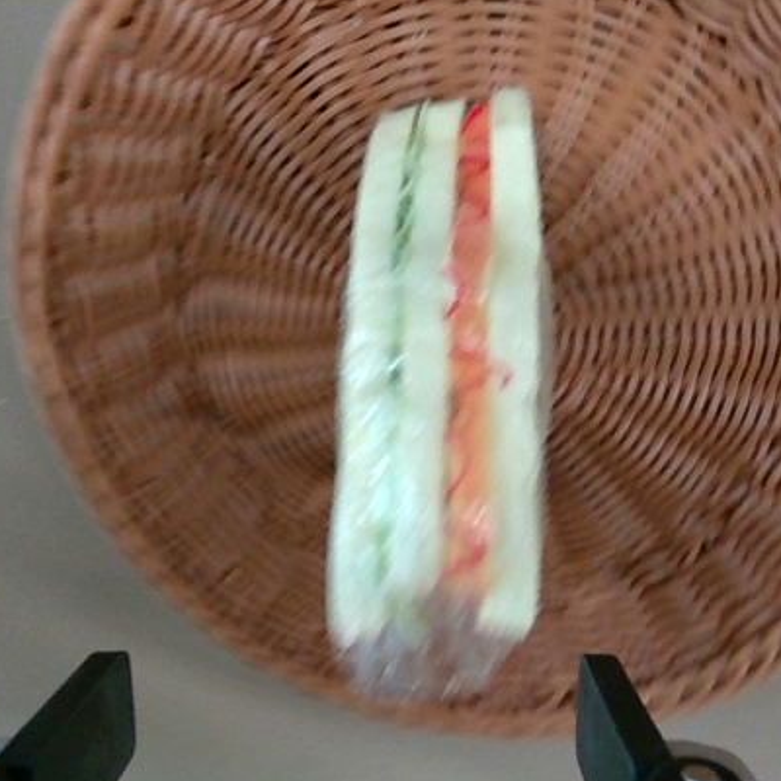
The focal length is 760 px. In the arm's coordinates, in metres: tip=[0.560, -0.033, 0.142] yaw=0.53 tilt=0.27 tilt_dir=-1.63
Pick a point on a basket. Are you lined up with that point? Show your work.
Basket: at (725, 334)
Where the gripper would land: (376, 616)
Error right in the image ≈ 0.097 m
Error up in the image ≈ 0.041 m
Image right, in the arm's axes = (cos(yaw), sin(yaw)) = (cos(0.53), sin(0.53)) = (0.863, 0.506)
Image up, in the arm's axes = (-sin(yaw), cos(yaw)) = (-0.506, 0.863)
Move = error right × image right + error up × image up = 0.097 × (0.863, 0.506) + 0.041 × (-0.506, 0.863) = (0.063, 0.084) m
Target = tip + move = (0.560, -0.033) + (0.063, 0.084) = (0.623, 0.051) m
Distance to move = √(0.063² + 0.084²) = 0.105 m
Lined up (within 0.02 m)? 0.105 ≥ 0.02, so no
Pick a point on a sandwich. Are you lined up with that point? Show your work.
Sandwich: at (442, 393)
Where the gripper would land: (376, 616)
Error right in the image ≈ 0.012 m
Error up in the image ≈ 0.048 m
Image right, in the arm's axes = (cos(yaw), sin(yaw)) = (cos(0.53), sin(0.53)) = (0.863, 0.506)
Image up, in the arm's axes = (-sin(yaw), cos(yaw)) = (-0.506, 0.863)
Move = error right × image right + error up × image up = 0.012 × (0.863, 0.506) + 0.048 × (-0.506, 0.863) = (-0.014, 0.047) m
Target = tip + move = (0.560, -0.033) + (-0.014, 0.047) = (0.546, 0.014) m
Distance to move = √((-0.014)² + 0.047²) = 0.049 m
Lined up (within 0.02 m)? 0.049 ≥ 0.02, so no
